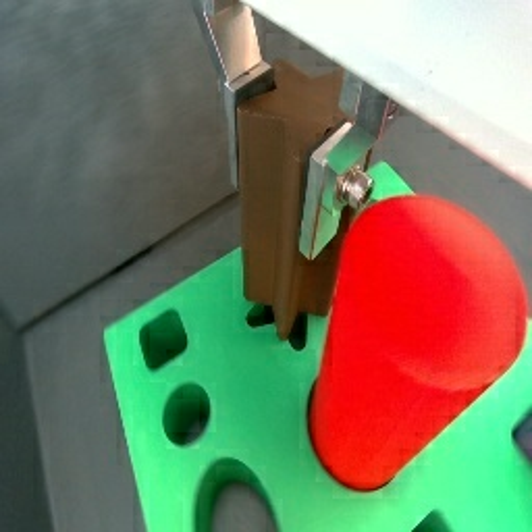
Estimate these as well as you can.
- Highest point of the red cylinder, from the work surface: 15 cm
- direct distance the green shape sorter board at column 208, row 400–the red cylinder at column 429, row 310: 14 cm
